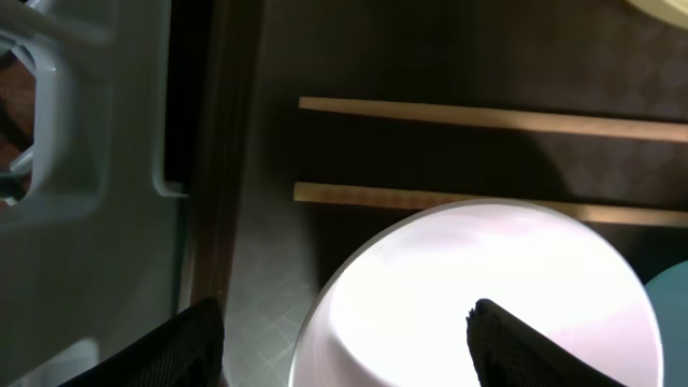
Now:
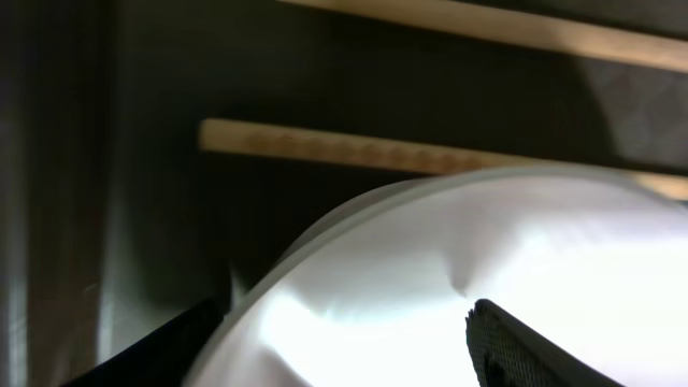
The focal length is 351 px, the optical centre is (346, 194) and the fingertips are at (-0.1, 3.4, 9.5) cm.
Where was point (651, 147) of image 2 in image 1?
[595, 188]
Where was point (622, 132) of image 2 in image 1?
[570, 178]
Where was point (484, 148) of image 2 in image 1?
[470, 193]
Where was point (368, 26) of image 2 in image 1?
[390, 123]
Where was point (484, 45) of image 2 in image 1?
[464, 129]
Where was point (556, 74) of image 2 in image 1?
[517, 144]
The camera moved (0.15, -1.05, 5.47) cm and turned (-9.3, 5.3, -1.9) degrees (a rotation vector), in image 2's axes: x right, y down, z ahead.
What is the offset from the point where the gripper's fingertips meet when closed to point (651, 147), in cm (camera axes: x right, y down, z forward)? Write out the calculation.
Match in image 1: (595, 188)
Lens distortion: small
Corrected for the turn = (595, 188) rotated by (9.3, -5.3, 1.9) degrees = (553, 140)
Shift in x = 553 - 651 = -98 px
Pixels from centre = 553 - 346 = 207 px
Depth = (focal length * move right - pixels from centre * move ahead) / shift = (351 * 0.15 - 207 * 5.47) / (-98) = (52.65 - 1132.29) / (-98) = -1079.64 / (-98) = 11.0 cm
Right of the camera = (x - centre x) * depth / focal length = (651 - 346) * 11.0 / 351 = 9.6 cm
Down from the camera = (y - centre y) * depth / focal length = (147 - 194) * 11.0 / 351 = -1.5 cm
From the fingertips = (right, down, depth) - fingertips = (9.6, -1.5, 11.0) - (-0.1, 3.4, 9.5) = (9.7, -4.9, 1.5) cm
Is that point where the fingertips would close? no
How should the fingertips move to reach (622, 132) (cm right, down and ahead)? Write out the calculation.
Match in image 1: (570, 178)
Lens distortion: small
Corrected for the turn = (570, 178) rotated by (9.3, -5.3, 1.9) degrees = (532, 129)
Shift in x = 532 - 622 = -90 px
Pixels from centre = 532 - 346 = 186 px
Depth = (focal length * move right - pixels from centre * move ahead) / shift = (351 * 0.15 - 186 * 5.47) / (-90) = (52.65 - 1017.42) / (-90) = -964.77 / (-90) = 10.7 cm
Right of the camera: about 8.6 cm
Down from the camera: about -1.9 cm
From the fingertips = (right, down, depth) - fingertips = (8.6, -1.9, 10.7) - (-0.1, 3.4, 9.5) = (8.7, -5.3, 1.2) cm
Is that point where the fingertips would close? no
